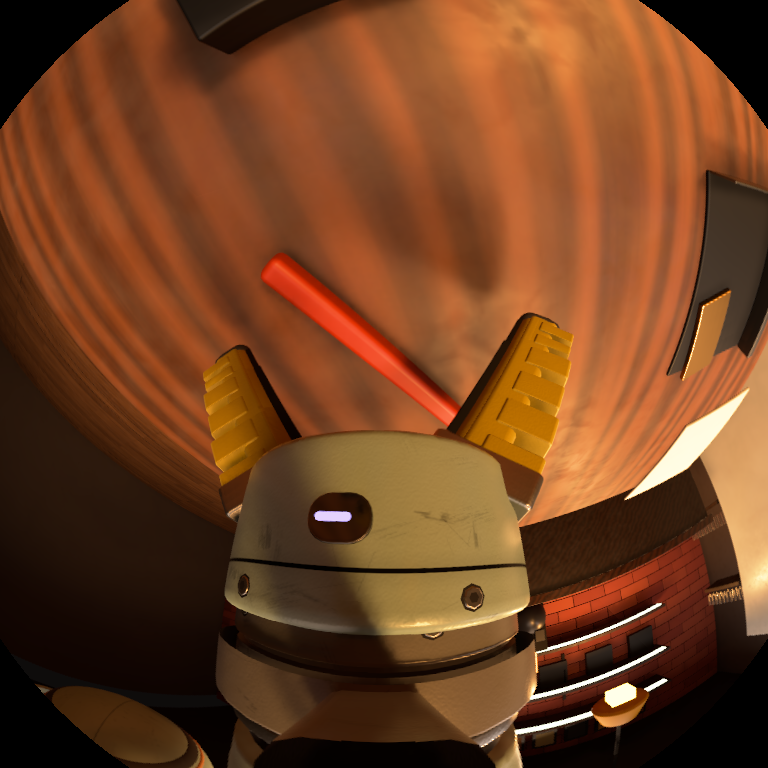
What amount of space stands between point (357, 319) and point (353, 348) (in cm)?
1.5

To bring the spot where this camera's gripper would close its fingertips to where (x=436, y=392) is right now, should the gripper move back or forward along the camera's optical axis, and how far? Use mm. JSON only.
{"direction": "forward", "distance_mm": 43}

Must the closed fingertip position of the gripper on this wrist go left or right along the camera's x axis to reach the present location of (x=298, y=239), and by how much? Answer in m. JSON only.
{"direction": "left", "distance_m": 0.037}

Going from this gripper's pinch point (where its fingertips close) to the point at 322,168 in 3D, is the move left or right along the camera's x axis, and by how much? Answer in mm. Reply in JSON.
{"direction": "left", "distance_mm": 24}

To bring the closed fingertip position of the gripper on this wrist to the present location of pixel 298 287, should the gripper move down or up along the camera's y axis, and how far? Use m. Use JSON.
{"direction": "up", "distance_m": 0.029}

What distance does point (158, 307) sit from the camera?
4.99 inches

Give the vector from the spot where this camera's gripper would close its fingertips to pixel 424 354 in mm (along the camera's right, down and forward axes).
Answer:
(24, -4, 37)

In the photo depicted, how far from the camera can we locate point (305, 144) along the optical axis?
0.078m

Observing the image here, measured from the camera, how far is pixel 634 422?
209 mm

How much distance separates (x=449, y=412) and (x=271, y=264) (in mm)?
130

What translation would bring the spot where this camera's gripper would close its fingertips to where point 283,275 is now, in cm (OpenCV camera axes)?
(-4.2, -3.3, -1.1)

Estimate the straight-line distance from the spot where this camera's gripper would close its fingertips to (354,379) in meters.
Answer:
0.055

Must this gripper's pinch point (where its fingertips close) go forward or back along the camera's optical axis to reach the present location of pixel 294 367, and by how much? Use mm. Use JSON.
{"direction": "forward", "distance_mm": 45}

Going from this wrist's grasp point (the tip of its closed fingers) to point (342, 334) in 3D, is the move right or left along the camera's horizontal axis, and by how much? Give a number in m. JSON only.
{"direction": "left", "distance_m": 0.019}

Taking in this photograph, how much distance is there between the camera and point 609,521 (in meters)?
1.000

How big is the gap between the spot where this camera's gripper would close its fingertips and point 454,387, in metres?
0.074

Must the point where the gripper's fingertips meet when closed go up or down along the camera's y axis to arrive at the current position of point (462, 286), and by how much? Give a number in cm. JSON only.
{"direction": "up", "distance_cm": 3.4}

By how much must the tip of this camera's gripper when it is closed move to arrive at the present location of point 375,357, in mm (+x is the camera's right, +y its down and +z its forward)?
(-3, 0, 21)

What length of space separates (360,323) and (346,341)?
0.036 ft

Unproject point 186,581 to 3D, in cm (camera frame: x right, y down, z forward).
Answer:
(-278.6, 278.6, 249.7)
